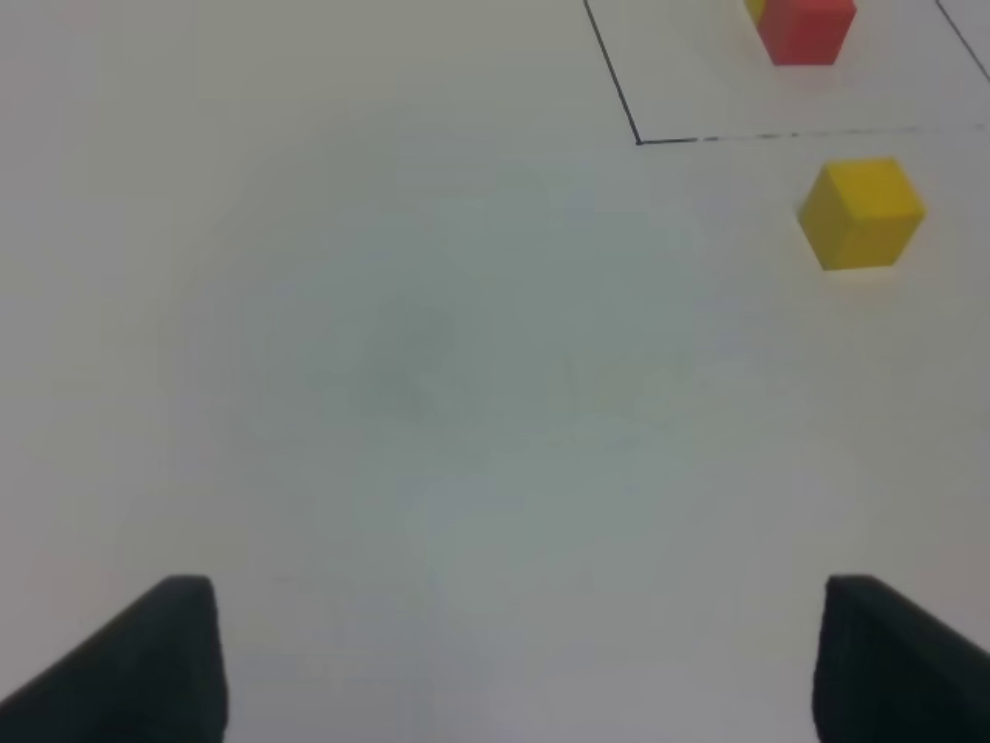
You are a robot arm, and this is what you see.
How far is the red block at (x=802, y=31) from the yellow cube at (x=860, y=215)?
7.0 inches
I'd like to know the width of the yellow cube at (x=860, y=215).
2.5 inches
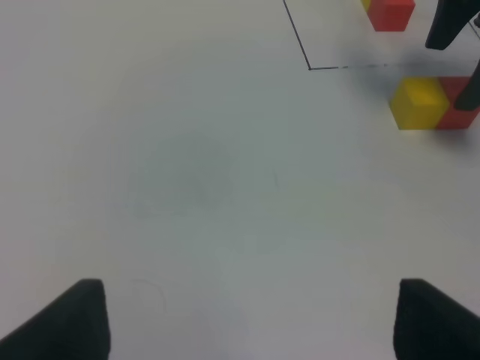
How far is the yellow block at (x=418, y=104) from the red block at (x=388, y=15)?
7.0 inches
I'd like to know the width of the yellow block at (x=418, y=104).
2.4 inches
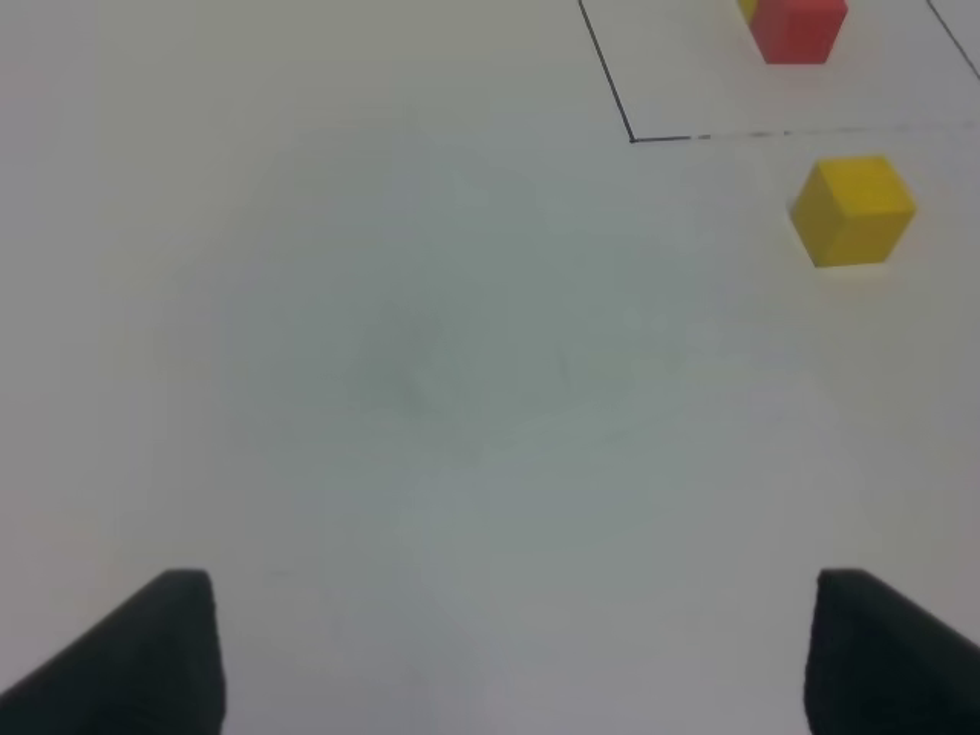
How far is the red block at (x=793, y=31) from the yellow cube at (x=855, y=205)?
6.8 inches
